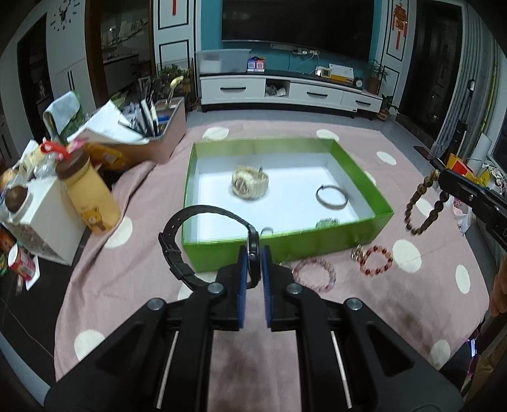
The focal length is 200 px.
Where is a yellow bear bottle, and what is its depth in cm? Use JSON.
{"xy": [89, 196], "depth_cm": 21.4}
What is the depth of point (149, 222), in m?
0.285
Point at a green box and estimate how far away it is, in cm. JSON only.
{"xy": [317, 242], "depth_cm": 22.4}
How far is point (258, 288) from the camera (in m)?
0.225
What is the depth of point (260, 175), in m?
0.347
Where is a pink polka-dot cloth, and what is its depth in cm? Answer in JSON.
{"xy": [127, 285], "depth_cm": 20.6}
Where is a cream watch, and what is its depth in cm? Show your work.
Position in the image: (250, 182)
Opposite edges: (231, 181), (268, 185)
Span in the image = √((268 - 231)² + (185 - 181)²) = 37 px
True span ≈ 6.1 cm
Distance = focal length × true span / span in the image = 200 × 6.1 / 37 = 33.0 cm
